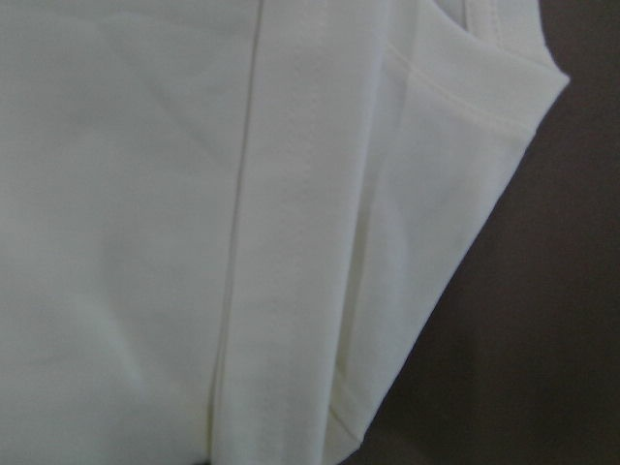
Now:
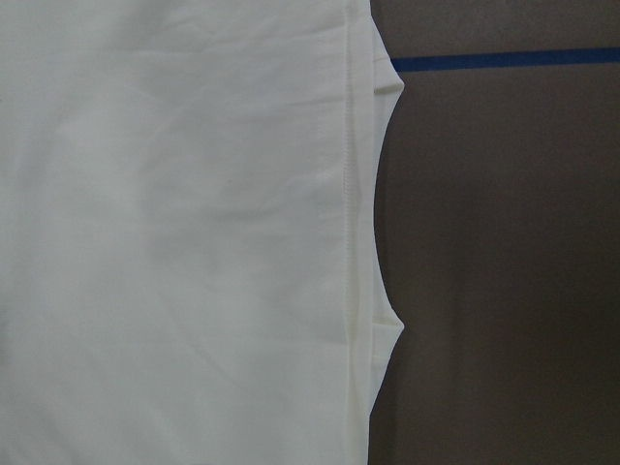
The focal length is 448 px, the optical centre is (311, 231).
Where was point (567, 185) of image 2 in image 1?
out of view
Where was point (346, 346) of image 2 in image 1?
[453, 98]
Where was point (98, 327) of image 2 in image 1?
out of view
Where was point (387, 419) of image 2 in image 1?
[493, 256]
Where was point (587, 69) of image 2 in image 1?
out of view
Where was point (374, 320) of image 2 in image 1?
[517, 56]
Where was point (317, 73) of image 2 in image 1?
out of view
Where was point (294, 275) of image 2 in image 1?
out of view
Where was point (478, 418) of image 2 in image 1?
out of view
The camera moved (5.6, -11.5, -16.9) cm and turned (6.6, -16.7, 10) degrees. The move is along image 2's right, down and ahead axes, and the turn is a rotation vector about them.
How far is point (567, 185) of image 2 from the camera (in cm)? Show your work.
Same point in image 1: out of view, so can't triangulate
Estimated depth ≈ 29.1 cm
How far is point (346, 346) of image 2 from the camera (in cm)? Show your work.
Same point in image 1: (453, 98)
Lens distortion: small
Corrected for the turn = (453, 98) rotated by (-6.6, 16.7, -10) degrees = (582, 101)
Shift in y = 101 − 346 = -245 px
Pixels from centre = 101 − 231 = -130 px
Depth = (focal length × move down − pixels from centre × move ahead) ÷ shift = (448 × (-11.5) − (-130) × (-16.9)) ÷ (-245) = (-5152 − 2197) ÷ (-245) = -7349 ÷ (-245) = 30.0 cm
